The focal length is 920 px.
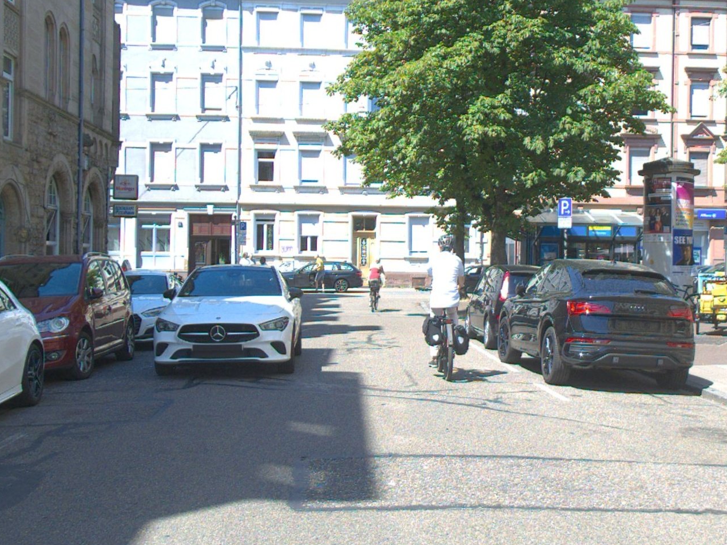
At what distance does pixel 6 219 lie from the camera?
23334mm

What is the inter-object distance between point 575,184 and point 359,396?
14.3 meters

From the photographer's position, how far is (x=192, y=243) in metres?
50.7

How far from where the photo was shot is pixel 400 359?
14.8 metres

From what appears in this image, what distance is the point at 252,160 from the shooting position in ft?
165

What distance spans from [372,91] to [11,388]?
48.7 feet

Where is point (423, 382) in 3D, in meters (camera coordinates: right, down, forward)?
(0.76, 1.32, 11.66)

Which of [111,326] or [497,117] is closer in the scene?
[111,326]

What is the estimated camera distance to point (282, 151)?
50.4 m

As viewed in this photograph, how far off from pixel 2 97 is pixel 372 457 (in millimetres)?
17687

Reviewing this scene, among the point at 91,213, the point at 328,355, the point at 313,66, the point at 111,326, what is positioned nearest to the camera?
the point at 111,326

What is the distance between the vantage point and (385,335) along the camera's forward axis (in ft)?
66.3

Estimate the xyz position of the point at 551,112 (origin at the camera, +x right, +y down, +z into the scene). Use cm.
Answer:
(472, -383, 2292)

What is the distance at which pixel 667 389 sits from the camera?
11913 mm

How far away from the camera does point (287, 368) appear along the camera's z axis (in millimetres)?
12428

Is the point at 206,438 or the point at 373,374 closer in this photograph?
the point at 206,438

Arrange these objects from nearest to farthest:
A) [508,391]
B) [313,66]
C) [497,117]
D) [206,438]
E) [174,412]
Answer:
[206,438] < [174,412] < [508,391] < [497,117] < [313,66]

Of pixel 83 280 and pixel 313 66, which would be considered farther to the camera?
pixel 313 66

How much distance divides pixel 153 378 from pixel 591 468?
6.83 meters

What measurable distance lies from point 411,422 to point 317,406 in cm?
132

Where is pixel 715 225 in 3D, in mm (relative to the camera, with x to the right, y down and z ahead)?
(19792, -2547, 50756)

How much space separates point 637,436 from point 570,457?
1355 mm

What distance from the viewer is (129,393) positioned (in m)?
10.9
